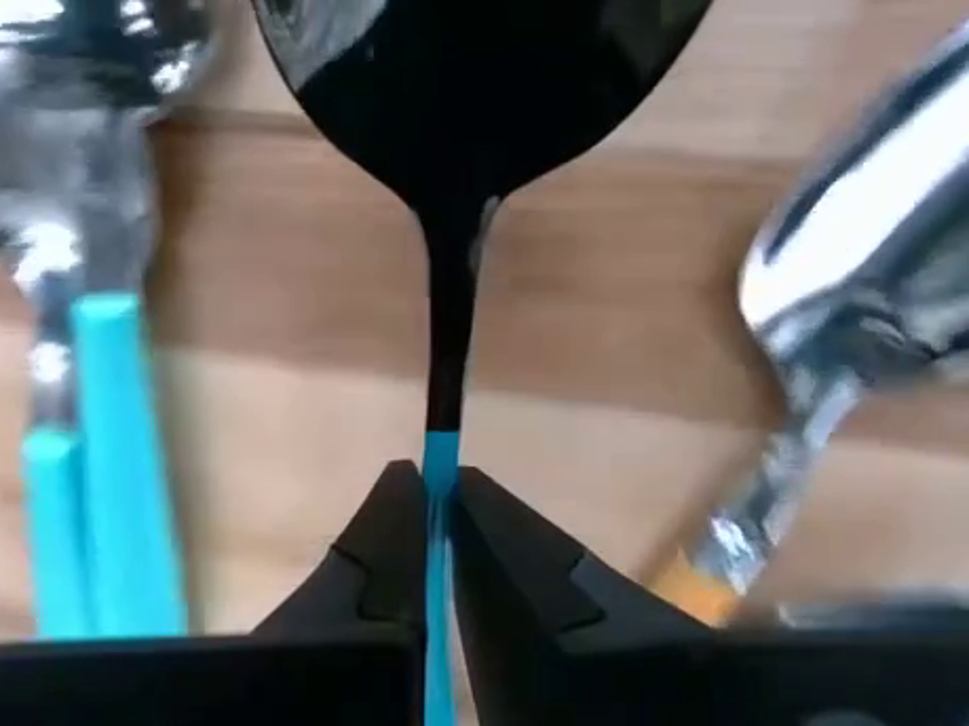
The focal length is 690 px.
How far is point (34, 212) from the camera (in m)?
0.103
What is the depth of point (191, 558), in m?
0.158
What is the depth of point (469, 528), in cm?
8.4
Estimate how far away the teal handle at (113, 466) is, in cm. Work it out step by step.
Real size ≈ 1.3 cm
Opposite edges: (85, 469), (162, 461)
Size in pixels = √((162 - 85)² + (469 - 461)²) = 77 px
Depth = focal length · real size / size in pixels = 690 · 1.3 / 77 = 11.6 cm
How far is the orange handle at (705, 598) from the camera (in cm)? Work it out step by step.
Real size ≈ 1.5 cm
Opposite edges: (661, 568), (731, 616)
Size in pixels = √((731 - 661)² + (616 - 568)²) = 85 px
Depth = focal length · real size / size in pixels = 690 · 1.5 / 85 = 12.2 cm
